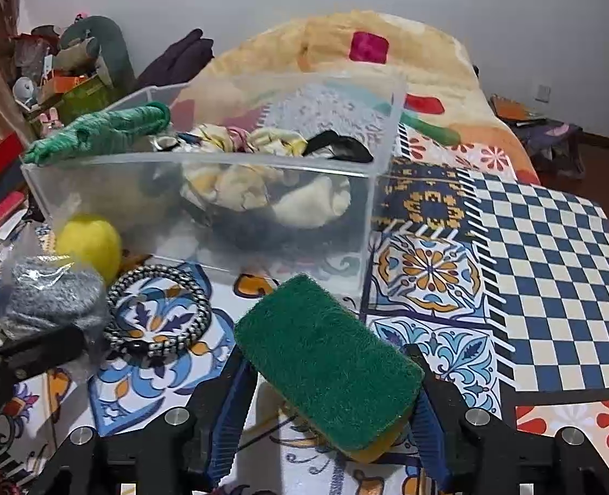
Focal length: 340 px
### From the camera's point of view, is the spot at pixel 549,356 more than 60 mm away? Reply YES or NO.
YES

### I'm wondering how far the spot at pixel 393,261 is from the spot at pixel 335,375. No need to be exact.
100 mm

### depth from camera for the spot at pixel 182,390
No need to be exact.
131 mm

